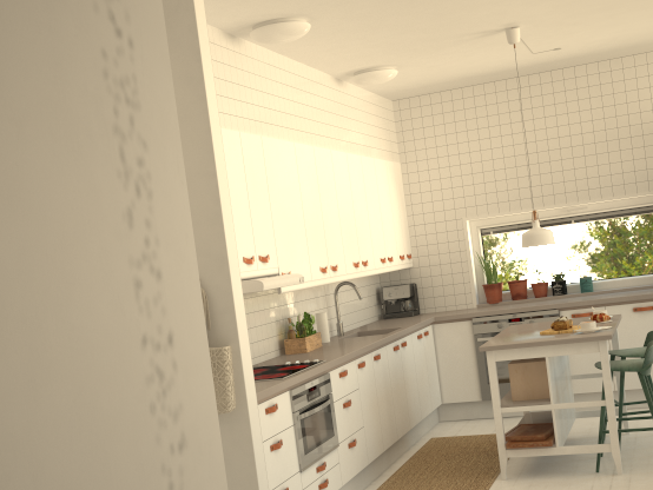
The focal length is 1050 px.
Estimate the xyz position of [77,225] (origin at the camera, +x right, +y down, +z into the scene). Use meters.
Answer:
(-0.36, -0.03, 1.49)

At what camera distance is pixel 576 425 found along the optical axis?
27.0ft

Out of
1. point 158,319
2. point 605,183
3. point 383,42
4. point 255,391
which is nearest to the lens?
point 158,319

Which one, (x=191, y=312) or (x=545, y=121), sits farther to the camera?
(x=545, y=121)

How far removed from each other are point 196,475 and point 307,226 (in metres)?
5.22

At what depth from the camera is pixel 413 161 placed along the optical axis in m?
9.70

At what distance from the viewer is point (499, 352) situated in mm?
6655

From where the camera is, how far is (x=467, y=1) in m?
6.21

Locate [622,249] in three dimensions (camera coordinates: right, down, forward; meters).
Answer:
(2.57, 0.05, 9.34)

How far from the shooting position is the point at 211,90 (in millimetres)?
4979

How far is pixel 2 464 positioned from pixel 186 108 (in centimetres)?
382

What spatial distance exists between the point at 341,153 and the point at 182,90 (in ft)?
10.1

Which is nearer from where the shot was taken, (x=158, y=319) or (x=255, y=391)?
(x=158, y=319)

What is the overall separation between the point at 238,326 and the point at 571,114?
5245mm

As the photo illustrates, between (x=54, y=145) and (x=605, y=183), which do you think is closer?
(x=54, y=145)

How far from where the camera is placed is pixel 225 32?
603cm

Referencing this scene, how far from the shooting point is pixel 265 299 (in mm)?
6975

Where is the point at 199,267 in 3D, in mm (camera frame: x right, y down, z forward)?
(-603, 109, 4950)

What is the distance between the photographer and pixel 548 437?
6.69 m

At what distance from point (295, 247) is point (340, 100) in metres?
1.85

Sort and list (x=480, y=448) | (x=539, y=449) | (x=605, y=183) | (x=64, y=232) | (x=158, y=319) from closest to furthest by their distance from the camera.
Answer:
(x=64, y=232), (x=158, y=319), (x=539, y=449), (x=480, y=448), (x=605, y=183)

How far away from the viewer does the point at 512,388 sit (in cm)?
677

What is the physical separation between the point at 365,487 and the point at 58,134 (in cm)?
571
